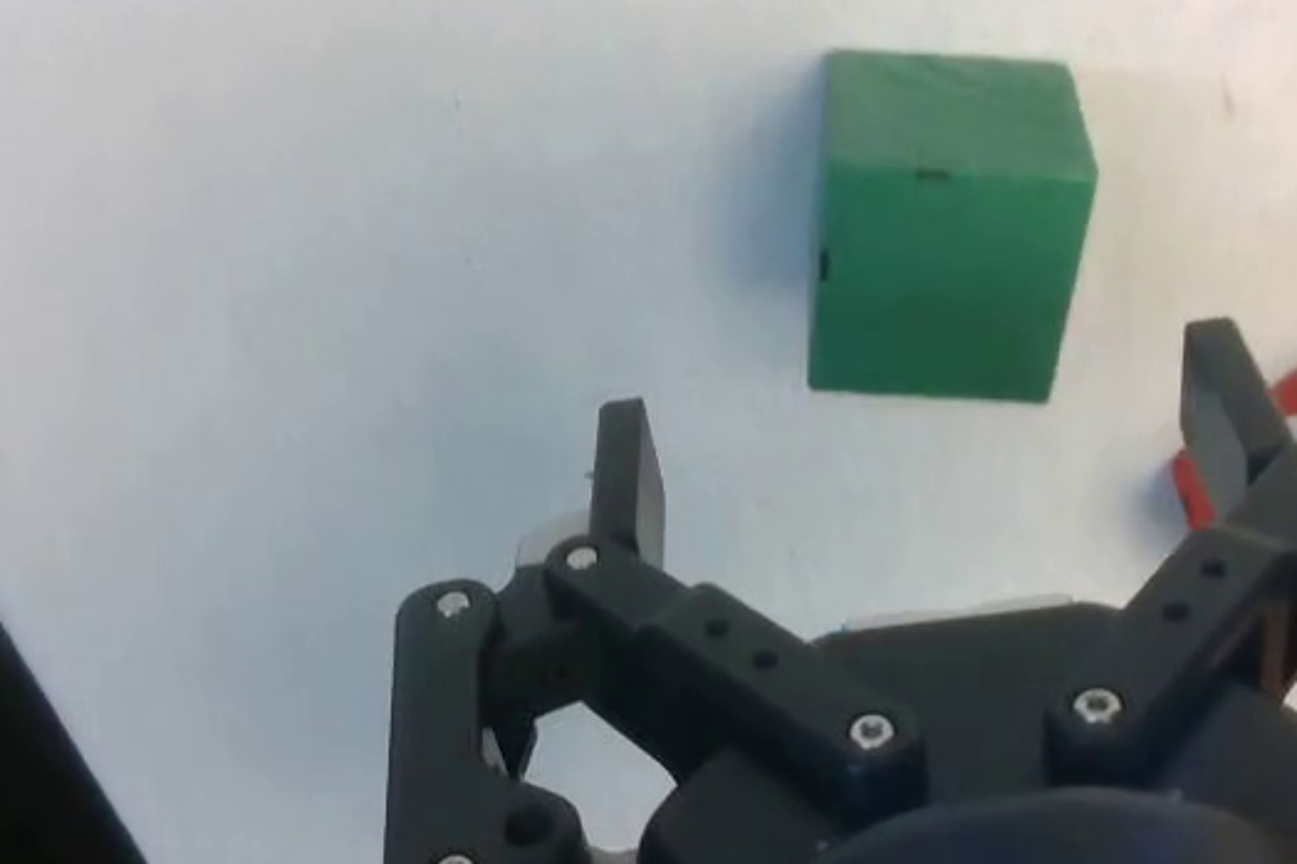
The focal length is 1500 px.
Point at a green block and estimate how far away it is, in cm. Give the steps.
Location: (946, 226)
Endpoints: (943, 398), (964, 57)
Apparent size = sqrt((964 - 943)^2 + (398 - 57)^2) = 342 px
Real size: about 6.7 cm
Distance = focal length * real size / apparent size = 1500 * 6.7 / 342 = 29.4 cm
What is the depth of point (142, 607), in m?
0.423
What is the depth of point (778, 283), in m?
0.342
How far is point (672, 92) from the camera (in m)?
0.314
